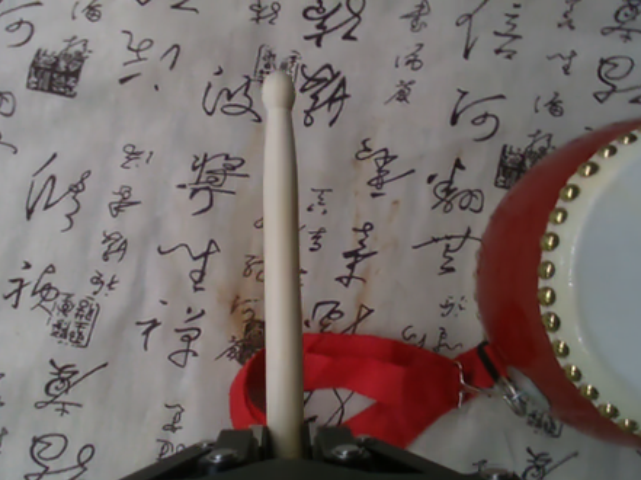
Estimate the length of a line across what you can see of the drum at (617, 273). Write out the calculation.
Real span: about 16.2 cm
Edges: (617, 124), (617, 441)
Span in the image = 441 - 124 = 317 px
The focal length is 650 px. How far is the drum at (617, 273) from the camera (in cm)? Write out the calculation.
Depth = focal length * real span / span in the image = 650 * 16.2 / 317 = 33.2 cm
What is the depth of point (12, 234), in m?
0.412
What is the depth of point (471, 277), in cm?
42.7
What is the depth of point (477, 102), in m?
0.431
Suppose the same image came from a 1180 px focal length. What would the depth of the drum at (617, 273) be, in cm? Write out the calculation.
Depth = focal length * real span / span in the image = 1180 * 16.2 / 317 = 60.3 cm
